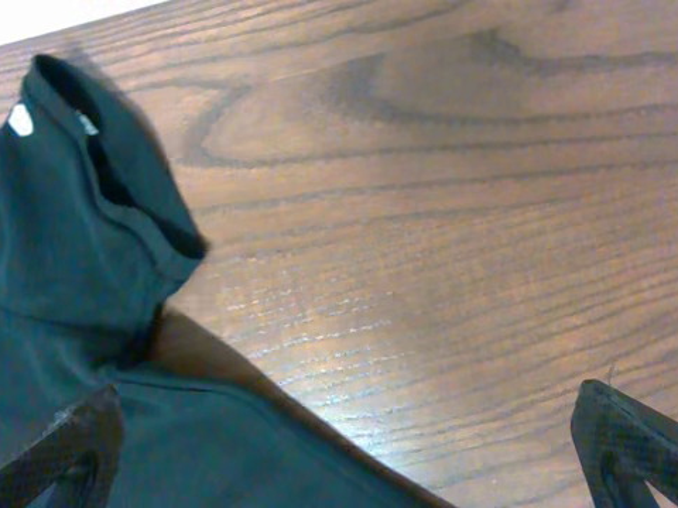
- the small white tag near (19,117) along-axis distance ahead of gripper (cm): 21
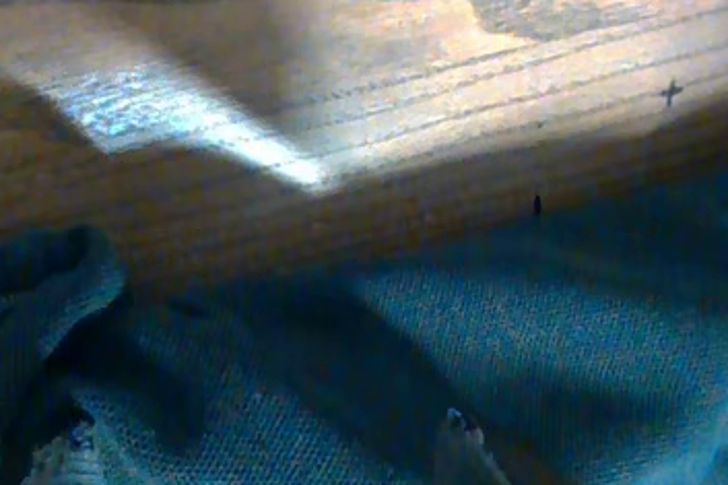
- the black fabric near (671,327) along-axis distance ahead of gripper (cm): 4
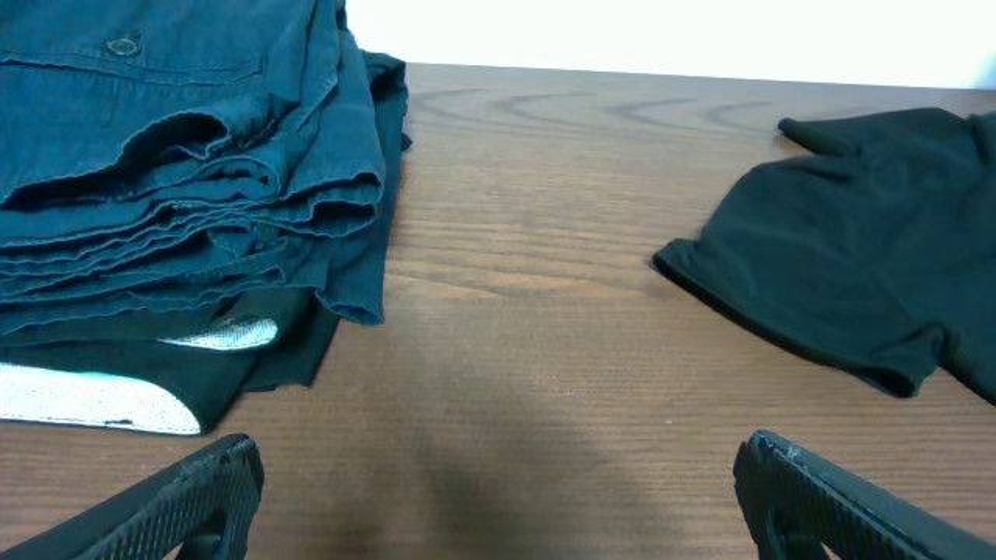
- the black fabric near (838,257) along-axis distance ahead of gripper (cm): 23
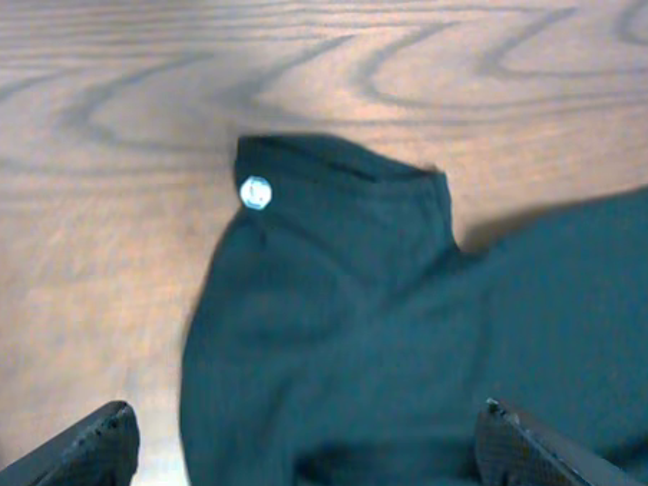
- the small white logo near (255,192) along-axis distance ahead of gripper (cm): 23
